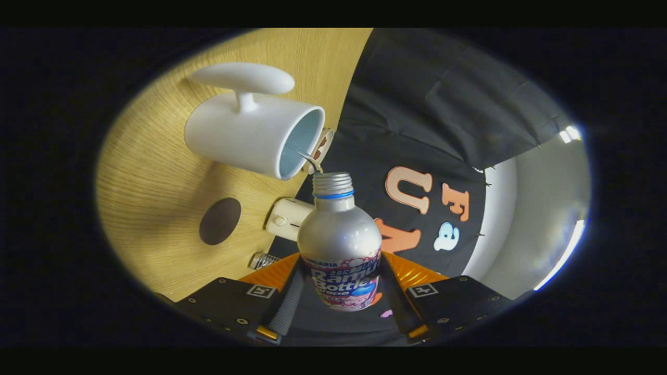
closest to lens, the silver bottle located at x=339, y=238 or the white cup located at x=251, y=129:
white cup
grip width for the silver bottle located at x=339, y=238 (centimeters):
5.9
